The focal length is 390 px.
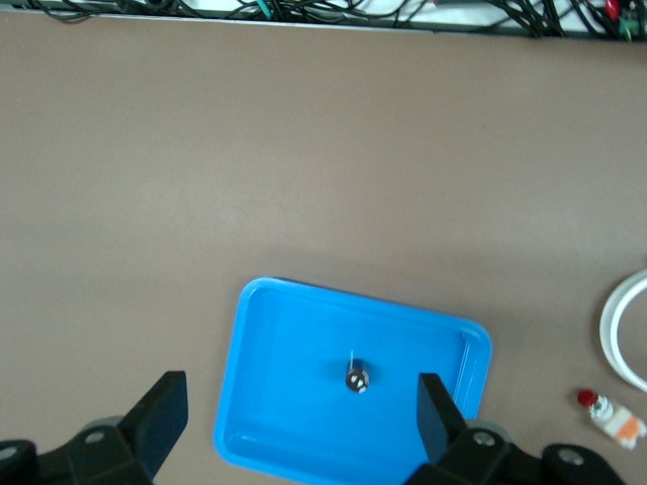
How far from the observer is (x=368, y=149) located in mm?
528

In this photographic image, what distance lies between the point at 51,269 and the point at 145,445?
575 millimetres

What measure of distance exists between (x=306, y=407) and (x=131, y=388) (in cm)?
25.9

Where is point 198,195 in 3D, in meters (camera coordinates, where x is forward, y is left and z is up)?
(0.550, 0.180, 0.072)

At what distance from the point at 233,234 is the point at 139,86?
251mm

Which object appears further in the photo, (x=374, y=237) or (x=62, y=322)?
(x=62, y=322)

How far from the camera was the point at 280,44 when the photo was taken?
53.3 cm

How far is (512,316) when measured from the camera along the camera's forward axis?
0.521 metres

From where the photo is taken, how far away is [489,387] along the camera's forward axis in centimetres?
52.7

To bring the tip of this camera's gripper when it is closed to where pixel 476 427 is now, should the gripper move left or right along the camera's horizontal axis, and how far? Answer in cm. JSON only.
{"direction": "right", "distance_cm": 5.4}

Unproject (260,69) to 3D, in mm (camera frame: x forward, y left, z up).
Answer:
(536, 91, 244)

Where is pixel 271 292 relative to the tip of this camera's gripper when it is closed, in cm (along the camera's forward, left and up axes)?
(37.8, 6.6, -0.1)

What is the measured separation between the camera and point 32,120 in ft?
1.854

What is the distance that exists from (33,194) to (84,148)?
10.4 cm

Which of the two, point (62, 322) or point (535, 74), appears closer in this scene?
point (535, 74)

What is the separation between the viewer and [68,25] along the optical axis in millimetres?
556

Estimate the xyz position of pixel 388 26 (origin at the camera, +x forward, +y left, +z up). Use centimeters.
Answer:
(52.6, -8.4, 29.8)

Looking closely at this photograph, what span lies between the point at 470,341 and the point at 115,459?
1.606 feet

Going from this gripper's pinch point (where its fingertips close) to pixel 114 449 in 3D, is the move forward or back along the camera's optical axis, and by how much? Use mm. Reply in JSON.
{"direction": "back", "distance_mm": 65}

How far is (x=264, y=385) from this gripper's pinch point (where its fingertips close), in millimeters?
416

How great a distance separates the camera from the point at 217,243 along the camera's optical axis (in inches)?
21.65

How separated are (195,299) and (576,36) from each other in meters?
0.624

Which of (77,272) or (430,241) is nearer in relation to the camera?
(430,241)

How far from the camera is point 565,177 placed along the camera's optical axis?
508 millimetres

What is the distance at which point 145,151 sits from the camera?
55.4 centimetres
